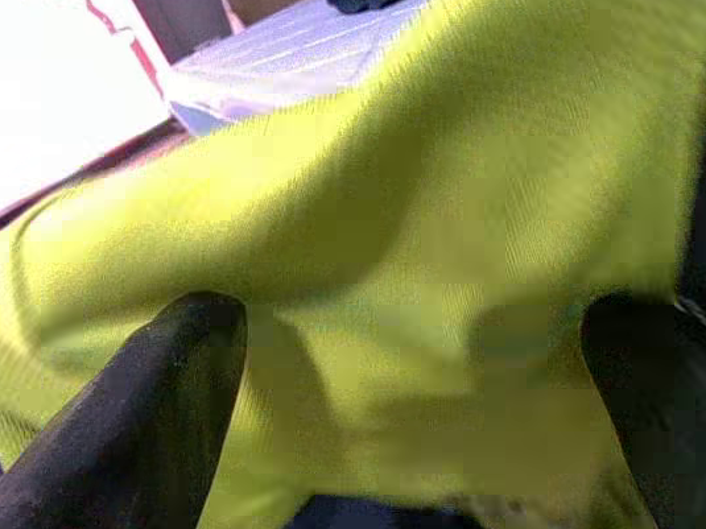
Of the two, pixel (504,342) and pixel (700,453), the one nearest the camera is pixel (700,453).
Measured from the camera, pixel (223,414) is 8 cm away.
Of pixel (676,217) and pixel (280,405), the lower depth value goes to pixel (676,217).
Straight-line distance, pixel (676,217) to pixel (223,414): 7 cm.
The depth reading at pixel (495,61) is 7 cm.
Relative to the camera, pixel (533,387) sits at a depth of 10 cm.
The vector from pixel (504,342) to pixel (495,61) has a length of 5 cm.
